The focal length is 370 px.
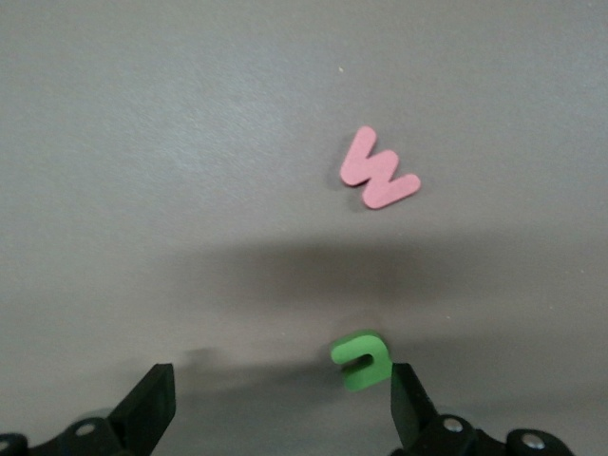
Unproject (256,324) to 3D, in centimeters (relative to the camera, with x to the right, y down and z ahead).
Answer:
(-2.3, 4.2, 16.8)

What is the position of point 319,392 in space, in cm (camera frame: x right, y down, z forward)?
(0.6, 7.5, 17.2)

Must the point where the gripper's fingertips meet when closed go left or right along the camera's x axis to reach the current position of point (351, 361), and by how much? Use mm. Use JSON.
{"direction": "right", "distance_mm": 31}

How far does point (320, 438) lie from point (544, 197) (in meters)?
0.152

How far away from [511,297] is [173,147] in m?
0.167

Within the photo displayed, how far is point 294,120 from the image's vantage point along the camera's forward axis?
159 mm

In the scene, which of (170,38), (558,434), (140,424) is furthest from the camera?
(558,434)

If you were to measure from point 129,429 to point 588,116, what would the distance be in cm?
21.8

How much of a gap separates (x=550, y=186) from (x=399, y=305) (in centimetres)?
8.6

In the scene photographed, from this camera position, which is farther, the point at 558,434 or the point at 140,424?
the point at 558,434

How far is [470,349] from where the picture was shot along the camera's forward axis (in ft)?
0.562

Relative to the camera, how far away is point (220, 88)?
157 millimetres

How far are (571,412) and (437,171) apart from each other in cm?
13.4

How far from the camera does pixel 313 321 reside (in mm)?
168

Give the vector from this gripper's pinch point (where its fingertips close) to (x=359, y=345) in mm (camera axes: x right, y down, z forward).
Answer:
(34, -12, -2)

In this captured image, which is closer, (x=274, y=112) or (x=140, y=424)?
(x=140, y=424)

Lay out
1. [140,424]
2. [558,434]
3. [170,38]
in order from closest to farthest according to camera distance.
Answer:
[140,424] < [170,38] < [558,434]

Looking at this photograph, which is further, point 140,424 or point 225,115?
point 225,115

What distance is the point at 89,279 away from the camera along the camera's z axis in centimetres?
16.4

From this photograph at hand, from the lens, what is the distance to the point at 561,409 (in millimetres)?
175

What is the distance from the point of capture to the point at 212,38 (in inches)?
6.11

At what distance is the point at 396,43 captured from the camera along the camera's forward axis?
0.157 metres

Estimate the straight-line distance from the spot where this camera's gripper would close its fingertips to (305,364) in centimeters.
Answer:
1.1

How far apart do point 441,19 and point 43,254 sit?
20.2 centimetres

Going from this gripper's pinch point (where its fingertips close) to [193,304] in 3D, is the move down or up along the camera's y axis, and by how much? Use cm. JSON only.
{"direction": "up", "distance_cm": 3.0}

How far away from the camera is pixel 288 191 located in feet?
0.532

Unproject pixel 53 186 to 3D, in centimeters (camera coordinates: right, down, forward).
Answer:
(-11.1, -2.0, 15.9)
